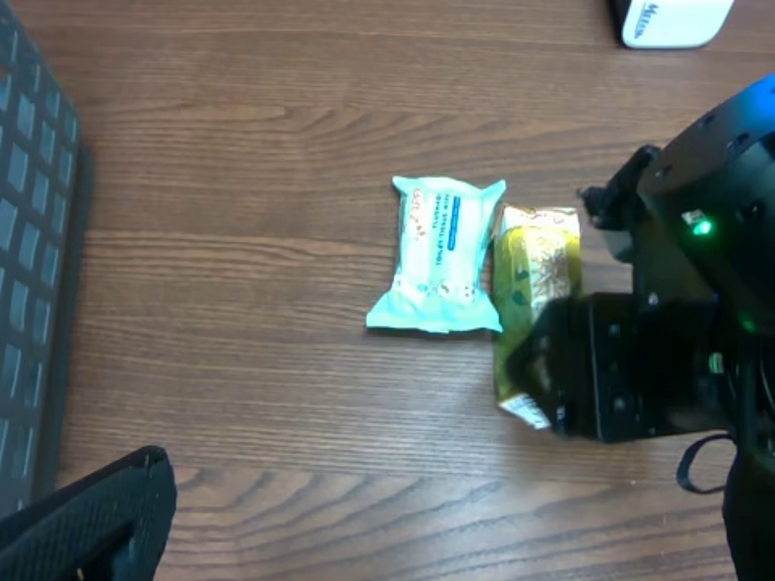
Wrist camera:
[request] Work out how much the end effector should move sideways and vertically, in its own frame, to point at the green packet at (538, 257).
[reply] 2.4in to the right, 2.1in down
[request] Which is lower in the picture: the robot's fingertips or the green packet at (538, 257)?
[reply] the robot's fingertips
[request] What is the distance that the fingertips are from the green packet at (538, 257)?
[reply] 9.8in
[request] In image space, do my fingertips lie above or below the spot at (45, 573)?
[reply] above
